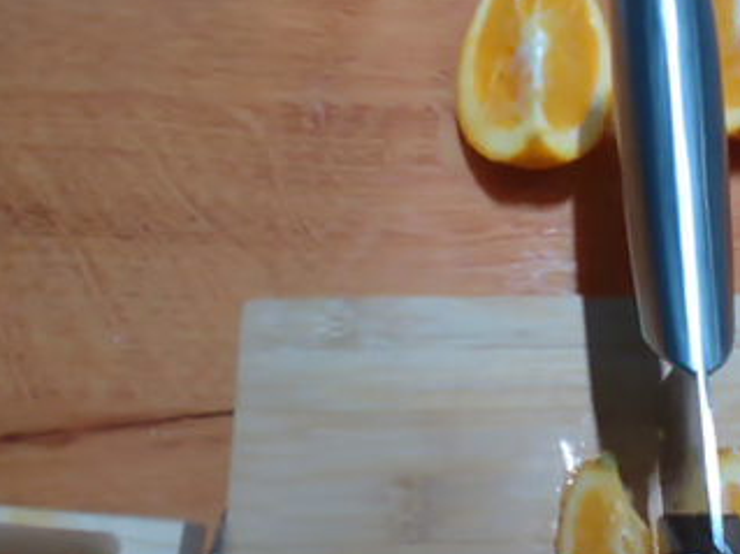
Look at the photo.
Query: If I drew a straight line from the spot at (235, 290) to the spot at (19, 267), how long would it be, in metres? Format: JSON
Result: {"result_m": 0.071}
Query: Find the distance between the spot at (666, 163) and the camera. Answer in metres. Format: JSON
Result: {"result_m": 0.197}
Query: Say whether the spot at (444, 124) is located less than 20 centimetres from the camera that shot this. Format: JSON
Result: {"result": false}
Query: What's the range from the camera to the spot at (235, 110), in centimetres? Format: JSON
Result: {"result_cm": 37.0}
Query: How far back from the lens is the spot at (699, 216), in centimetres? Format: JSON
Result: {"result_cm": 19.4}
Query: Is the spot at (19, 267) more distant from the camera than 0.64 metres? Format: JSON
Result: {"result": false}
